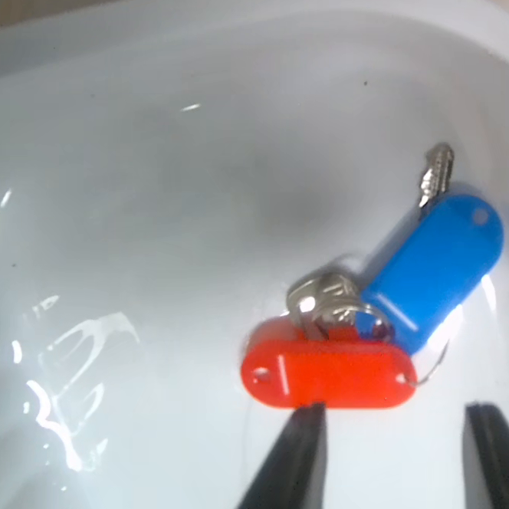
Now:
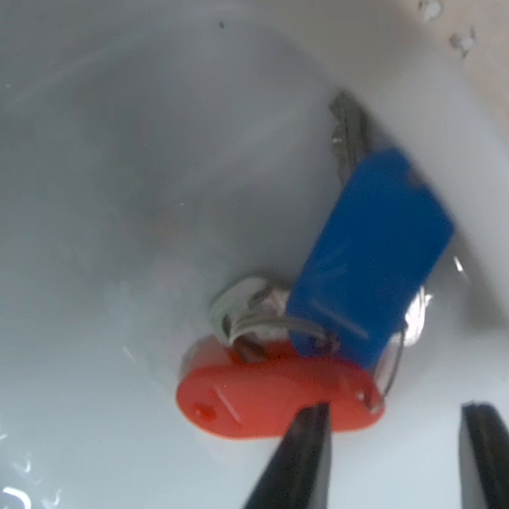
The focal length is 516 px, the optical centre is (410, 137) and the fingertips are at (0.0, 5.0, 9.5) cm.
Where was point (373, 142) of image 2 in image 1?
[453, 185]
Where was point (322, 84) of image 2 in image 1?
[430, 137]
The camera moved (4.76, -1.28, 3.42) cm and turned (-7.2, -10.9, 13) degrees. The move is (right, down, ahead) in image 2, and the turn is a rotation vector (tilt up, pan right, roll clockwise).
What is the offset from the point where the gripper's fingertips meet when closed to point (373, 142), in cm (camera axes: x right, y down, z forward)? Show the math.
In image 1: (453, 185)
Lens distortion: small
Corrected for the turn = (453, 185) rotated by (7.2, 10.9, -13) degrees = (556, 98)
Parallax in x = 556 − 373 = 183 px
Pixels from centre = 556 − 410 = 146 px
Depth = (focal length × move right − pixels from centre × move ahead) / parallax = (516 × 4.76 − 146 × 3.42) / 183 = (2456.16 − 499.32) / 183 = 1956.84 / 183 = 10.7 cm
Right of the camera = (x − centre x) × depth / focal length = (373 − 410) × 10.7 / 516 = -0.8 cm
Down from the camera = (y − centre y) × depth / focal length = (142 − 137) × 10.7 / 516 = 0.1 cm
Offset = (right, down, depth) − fingertips = (-0.8, 0.1, 10.7) − (0.0, 5.0, 9.5) = (-0.8, -4.9, 1.2) cm
Between the fingers? no
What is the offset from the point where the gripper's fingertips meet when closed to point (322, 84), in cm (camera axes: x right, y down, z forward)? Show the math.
In image 1: (430, 137)
Lens distortion: small
Corrected for the turn = (430, 137) rotated by (7.2, 10.9, -13) degrees = (522, 55)
Parallax in x = 522 − 322 = 200 px
Pixels from centre = 522 − 410 = 112 px
Depth = (focal length × move right − pixels from centre × move ahead) / parallax = (516 × 4.76 − 112 × 3.42) / 200 = (2456.16 − 383.04) / 200 = 2073.12 / 200 = 10.4 cm
Right of the camera = (x − centre x) × depth / focal length = (322 − 410) × 10.4 / 516 = -1.8 cm
Down from the camera = (y − centre y) × depth / focal length = (84 − 137) × 10.4 / 516 = -1.1 cm
Offset = (right, down, depth) − fingertips = (-1.8, -1.1, 10.4) − (0.0, 5.0, 9.5) = (-1.8, -6.1, 0.9) cm
Between the fingers? no
